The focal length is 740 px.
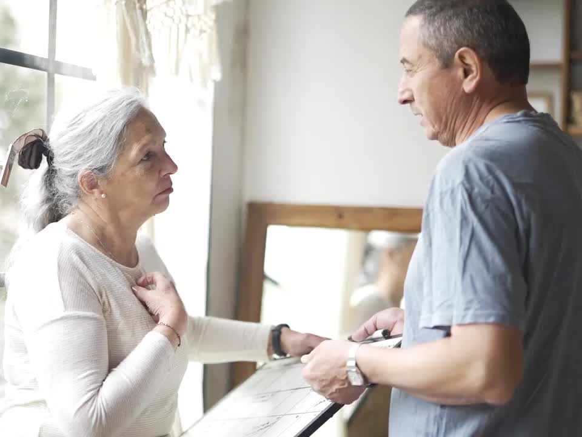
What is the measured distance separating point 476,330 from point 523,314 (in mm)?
84

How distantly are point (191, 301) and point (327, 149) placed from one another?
98 cm

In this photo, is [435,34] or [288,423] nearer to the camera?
[435,34]

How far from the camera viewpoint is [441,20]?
1.26m

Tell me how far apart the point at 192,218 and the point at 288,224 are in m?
0.57

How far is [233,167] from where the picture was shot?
3468 millimetres

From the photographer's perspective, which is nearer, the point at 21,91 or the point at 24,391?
the point at 24,391

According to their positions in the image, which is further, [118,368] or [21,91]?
[21,91]

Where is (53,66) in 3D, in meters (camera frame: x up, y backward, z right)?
(0.45, -2.15, -0.70)

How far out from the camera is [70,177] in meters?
1.75

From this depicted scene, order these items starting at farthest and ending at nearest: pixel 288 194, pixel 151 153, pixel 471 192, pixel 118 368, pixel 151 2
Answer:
pixel 288 194 → pixel 151 2 → pixel 151 153 → pixel 118 368 → pixel 471 192

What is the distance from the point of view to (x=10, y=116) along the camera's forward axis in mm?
1919

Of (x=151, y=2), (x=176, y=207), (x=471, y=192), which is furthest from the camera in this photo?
(x=176, y=207)

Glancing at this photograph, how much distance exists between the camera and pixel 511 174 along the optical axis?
3.68ft

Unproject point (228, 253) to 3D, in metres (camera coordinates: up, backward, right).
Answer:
(-0.16, -3.44, -0.29)

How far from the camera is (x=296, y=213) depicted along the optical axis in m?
3.47

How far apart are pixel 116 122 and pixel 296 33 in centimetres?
196

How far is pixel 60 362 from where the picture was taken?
1.44 m

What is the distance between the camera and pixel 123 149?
174 centimetres

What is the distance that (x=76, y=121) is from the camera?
5.68ft

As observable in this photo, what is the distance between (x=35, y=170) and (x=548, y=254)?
1270 mm

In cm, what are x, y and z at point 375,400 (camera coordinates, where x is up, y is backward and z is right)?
(-81, -328, 38)

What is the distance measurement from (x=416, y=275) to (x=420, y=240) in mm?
68
